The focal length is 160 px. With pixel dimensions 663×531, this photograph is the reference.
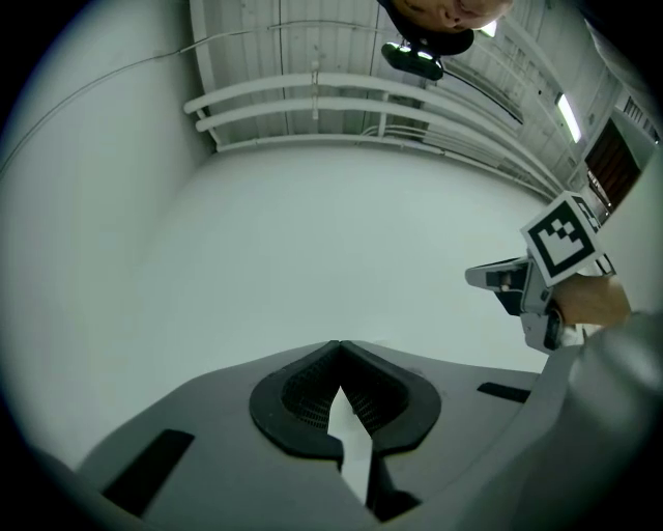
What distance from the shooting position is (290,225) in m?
0.628

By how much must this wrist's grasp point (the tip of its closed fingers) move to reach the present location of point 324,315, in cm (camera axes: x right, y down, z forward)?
(-3.3, 9.7, 33.2)

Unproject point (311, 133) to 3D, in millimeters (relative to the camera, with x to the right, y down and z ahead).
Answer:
(-220, -1301, 1281)

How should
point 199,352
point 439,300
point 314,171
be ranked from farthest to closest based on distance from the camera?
1. point 314,171
2. point 439,300
3. point 199,352

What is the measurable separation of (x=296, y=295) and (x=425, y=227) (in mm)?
629

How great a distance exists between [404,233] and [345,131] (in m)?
1.378

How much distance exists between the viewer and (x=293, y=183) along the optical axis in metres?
0.802

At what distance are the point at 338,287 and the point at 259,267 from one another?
0.927ft

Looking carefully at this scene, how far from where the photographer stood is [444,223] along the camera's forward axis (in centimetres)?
68.5

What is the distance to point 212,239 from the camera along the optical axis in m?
0.578

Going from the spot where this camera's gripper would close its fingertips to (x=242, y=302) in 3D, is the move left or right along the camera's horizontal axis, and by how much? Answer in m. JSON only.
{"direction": "left", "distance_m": 0.293}

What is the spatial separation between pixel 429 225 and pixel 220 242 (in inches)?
37.00

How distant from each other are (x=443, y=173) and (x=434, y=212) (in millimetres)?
627

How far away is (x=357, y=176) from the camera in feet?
2.804

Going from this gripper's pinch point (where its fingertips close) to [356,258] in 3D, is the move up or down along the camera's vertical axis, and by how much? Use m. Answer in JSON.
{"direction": "up", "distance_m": 0.073}

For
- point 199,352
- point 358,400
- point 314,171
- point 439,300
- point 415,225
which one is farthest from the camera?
point 314,171

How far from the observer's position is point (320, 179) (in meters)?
0.823

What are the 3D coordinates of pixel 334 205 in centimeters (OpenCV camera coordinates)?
(0.3, -27.2, 70.2)

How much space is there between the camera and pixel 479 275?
0.170 metres

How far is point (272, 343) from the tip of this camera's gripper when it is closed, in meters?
0.369

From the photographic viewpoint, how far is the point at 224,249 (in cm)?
55.2

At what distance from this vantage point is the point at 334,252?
0.563 metres

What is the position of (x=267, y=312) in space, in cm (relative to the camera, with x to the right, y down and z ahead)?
(-19.6, 14.5, 43.6)

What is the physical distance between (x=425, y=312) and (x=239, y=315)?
22.97 inches

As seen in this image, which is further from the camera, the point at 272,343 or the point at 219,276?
the point at 219,276

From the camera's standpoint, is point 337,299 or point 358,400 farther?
point 337,299

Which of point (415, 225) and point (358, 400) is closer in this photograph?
point (358, 400)
